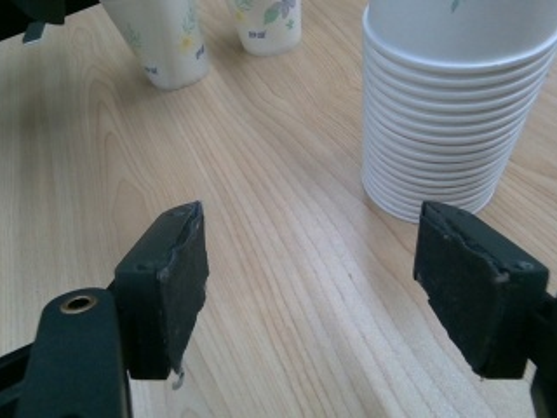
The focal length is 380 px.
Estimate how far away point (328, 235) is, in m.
0.205
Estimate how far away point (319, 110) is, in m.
0.269
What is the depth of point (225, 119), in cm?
28.0
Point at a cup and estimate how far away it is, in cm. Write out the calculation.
Location: (267, 20)
Opposite edges: (237, 27), (300, 27)
Apparent size = 300 − 237 = 63 px
Real size ≈ 5.2 cm
Depth = focal length × real size ÷ apparent size = 380 × 5.2 ÷ 63 = 31.4 cm
